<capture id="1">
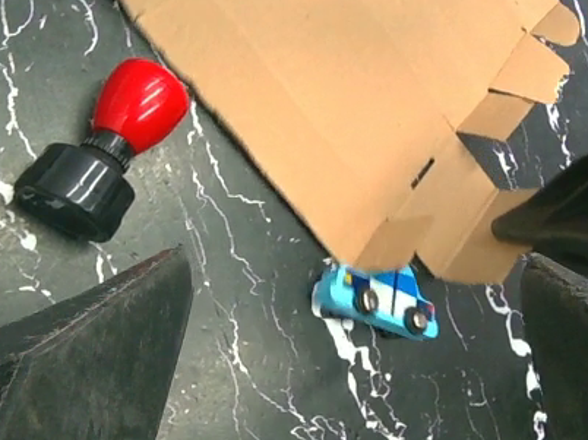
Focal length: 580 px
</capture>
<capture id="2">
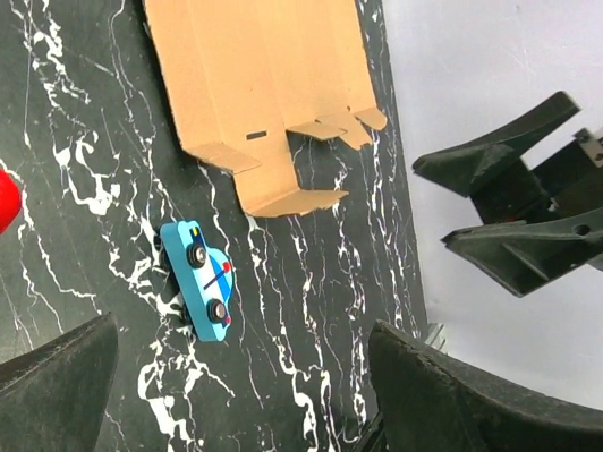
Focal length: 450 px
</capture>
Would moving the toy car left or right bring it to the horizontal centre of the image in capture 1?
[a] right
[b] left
[b]
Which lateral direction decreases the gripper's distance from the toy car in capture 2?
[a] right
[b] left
[b]
